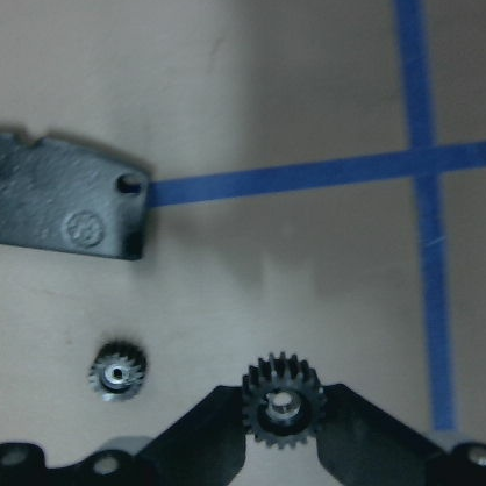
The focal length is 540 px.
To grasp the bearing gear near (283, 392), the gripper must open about 2.1 centimetres.
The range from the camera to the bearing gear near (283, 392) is 14.1 centimetres.
